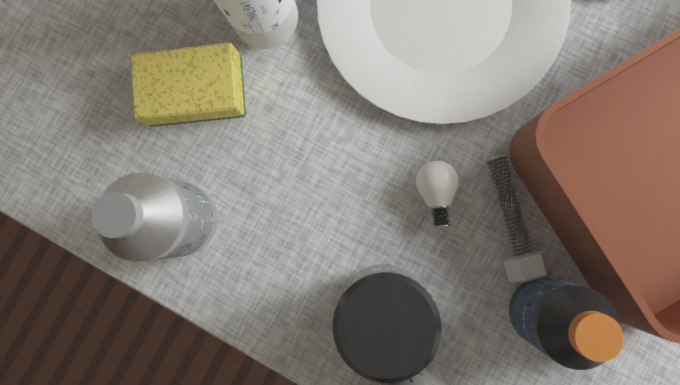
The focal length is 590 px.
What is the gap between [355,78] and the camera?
50.6 centimetres

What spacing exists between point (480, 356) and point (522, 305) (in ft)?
0.222

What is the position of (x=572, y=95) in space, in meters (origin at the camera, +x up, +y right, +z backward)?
(0.071, 0.170, -0.427)

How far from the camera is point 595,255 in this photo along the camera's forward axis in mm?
439

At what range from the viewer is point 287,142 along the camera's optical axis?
0.521 meters

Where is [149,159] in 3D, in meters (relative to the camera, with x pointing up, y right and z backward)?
(0.030, -0.172, -0.527)

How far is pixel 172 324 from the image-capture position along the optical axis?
130.3 centimetres

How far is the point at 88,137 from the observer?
532 millimetres

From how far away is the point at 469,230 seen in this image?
507mm

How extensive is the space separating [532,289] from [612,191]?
117mm

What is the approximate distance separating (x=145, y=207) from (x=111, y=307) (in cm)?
101.7

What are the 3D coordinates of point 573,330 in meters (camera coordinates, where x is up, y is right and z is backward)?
(-0.089, 0.150, -0.381)

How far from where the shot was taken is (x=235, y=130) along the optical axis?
524 mm

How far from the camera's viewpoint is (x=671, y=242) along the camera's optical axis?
0.494 metres

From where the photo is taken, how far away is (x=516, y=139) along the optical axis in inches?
19.24
